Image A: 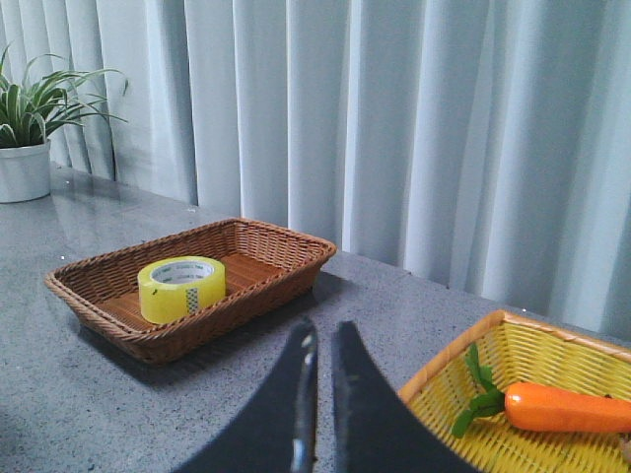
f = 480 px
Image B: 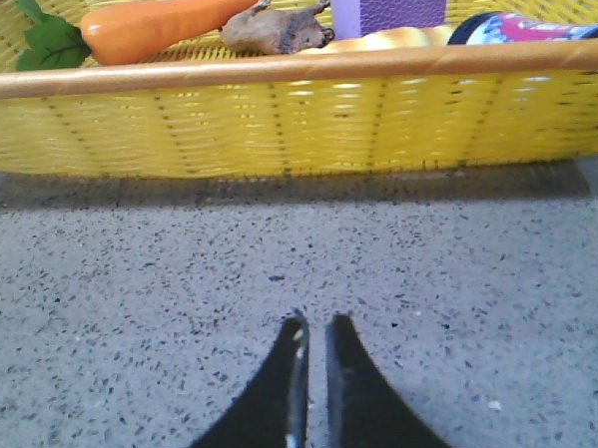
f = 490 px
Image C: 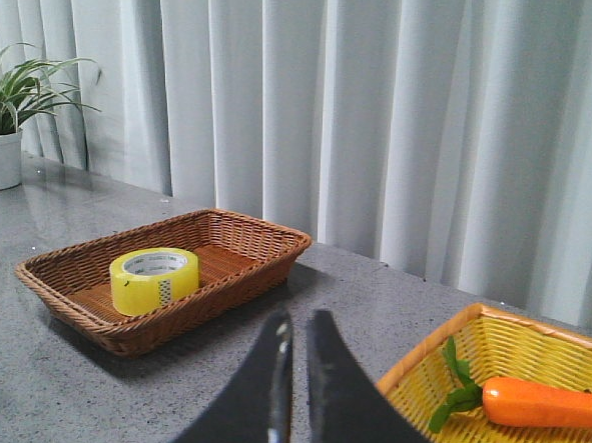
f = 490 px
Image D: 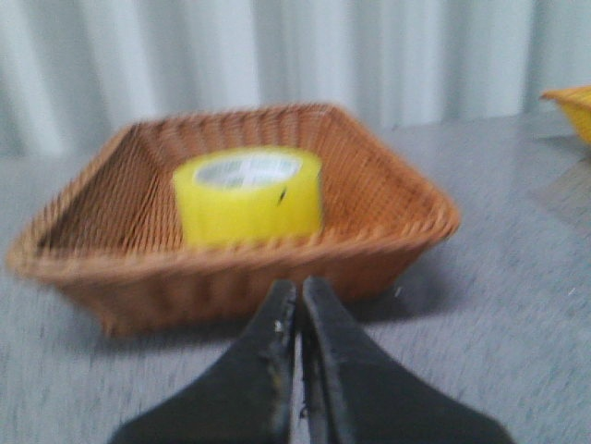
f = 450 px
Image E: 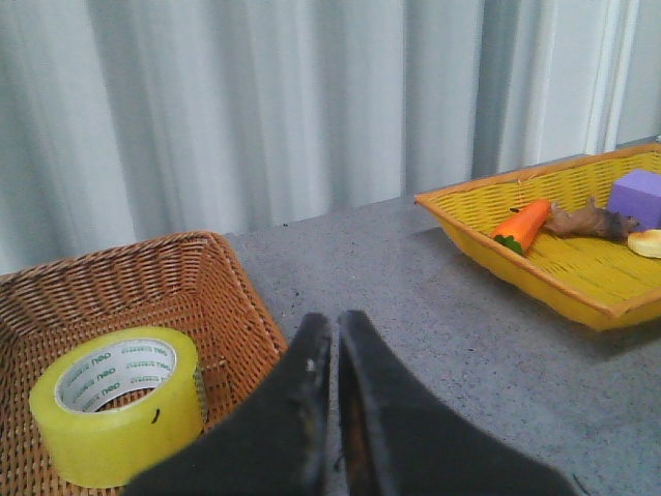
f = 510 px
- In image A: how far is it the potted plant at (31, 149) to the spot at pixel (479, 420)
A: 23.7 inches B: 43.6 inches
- B
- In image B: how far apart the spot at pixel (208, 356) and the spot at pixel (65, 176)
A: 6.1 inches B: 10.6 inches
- A
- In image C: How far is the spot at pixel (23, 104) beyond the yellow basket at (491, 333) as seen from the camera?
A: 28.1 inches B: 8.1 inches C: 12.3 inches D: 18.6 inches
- A
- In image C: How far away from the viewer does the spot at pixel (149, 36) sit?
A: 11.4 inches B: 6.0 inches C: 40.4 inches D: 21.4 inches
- C
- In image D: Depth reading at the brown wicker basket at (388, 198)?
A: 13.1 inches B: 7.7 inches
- A
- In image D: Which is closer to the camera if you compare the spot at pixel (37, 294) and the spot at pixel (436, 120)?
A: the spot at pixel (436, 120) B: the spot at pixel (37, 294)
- B
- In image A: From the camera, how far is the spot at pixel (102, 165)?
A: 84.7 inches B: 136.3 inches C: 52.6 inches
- C
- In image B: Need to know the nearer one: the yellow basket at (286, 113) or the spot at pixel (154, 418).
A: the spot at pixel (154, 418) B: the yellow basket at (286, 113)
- A
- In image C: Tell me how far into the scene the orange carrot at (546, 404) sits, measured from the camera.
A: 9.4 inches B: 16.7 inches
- B
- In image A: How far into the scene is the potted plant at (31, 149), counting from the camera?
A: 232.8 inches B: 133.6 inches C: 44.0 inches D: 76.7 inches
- C
